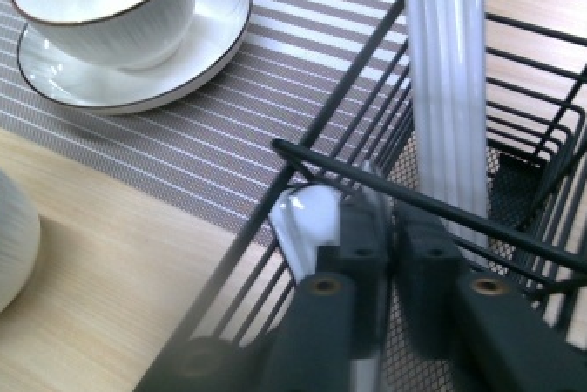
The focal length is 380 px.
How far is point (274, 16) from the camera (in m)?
0.34
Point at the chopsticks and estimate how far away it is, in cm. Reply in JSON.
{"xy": [448, 105], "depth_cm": 14.4}
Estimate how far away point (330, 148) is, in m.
0.27
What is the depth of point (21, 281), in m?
0.20
